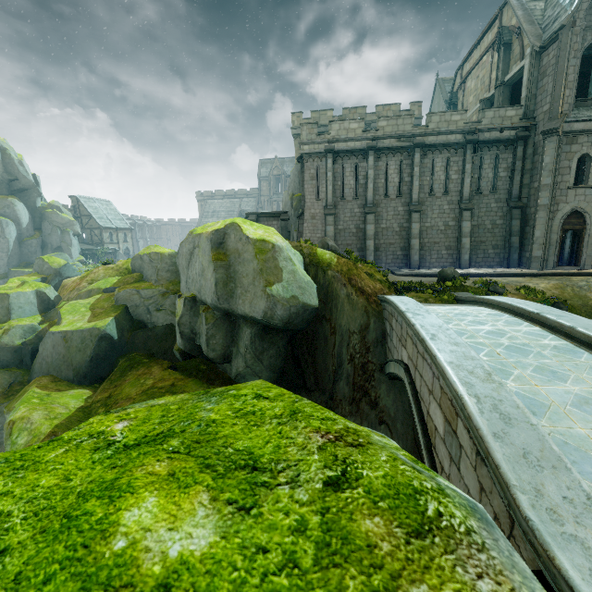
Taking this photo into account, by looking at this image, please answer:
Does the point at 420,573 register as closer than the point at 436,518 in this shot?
Yes

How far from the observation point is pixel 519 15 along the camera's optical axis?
816 inches

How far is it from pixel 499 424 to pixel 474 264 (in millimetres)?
21539

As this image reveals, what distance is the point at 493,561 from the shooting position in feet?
2.33

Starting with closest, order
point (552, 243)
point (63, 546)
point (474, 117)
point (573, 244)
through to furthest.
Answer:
point (63, 546) < point (552, 243) < point (573, 244) < point (474, 117)

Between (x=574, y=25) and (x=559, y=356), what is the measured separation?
22.7m

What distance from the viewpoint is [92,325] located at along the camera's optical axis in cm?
1479

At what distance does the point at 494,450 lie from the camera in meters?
3.22

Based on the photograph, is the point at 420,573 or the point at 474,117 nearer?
the point at 420,573

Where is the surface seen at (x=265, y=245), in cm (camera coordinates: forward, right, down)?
(1043, -109, -178)

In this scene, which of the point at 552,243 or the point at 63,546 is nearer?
the point at 63,546

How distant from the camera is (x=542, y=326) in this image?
281 inches

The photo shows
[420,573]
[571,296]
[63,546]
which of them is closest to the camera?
[420,573]

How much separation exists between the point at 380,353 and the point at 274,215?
23.5m

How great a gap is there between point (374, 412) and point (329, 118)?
32.2 meters

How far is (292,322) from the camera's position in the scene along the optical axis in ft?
33.1

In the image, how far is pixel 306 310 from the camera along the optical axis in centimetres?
1027

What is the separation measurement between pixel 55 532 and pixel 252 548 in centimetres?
54

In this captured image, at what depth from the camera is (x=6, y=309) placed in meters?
18.0

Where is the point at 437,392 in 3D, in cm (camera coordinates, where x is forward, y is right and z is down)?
(545, 260, 178)

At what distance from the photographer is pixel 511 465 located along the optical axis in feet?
10.0

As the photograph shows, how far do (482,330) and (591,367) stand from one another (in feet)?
6.73

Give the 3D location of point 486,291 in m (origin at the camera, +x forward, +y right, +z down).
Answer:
(14.18, 9.11, -0.20)
